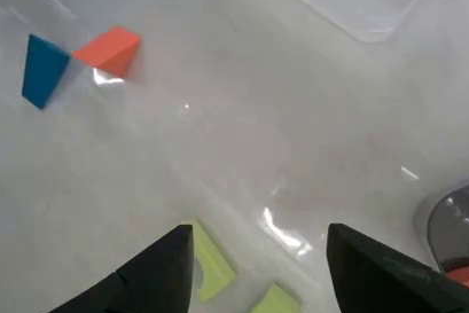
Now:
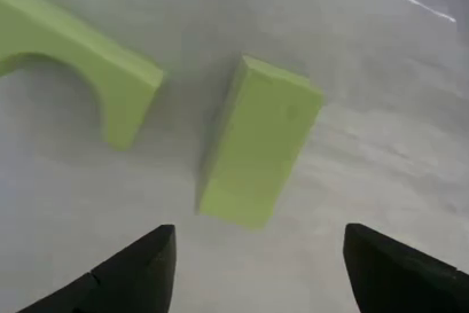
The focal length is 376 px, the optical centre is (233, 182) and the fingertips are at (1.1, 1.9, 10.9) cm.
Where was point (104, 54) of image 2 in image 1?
[214, 263]
